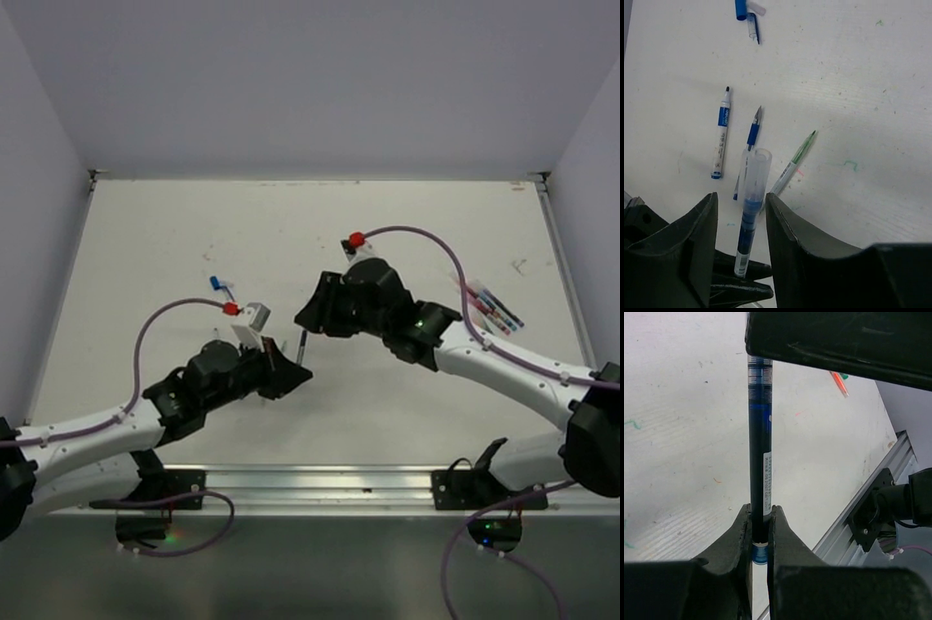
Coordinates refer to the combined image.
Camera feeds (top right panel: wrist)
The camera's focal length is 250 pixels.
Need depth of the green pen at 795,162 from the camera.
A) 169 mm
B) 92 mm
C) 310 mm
C)
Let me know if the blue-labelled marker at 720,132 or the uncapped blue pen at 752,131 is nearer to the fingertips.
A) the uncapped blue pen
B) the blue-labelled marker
A)
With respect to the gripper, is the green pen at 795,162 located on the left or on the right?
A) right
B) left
A)
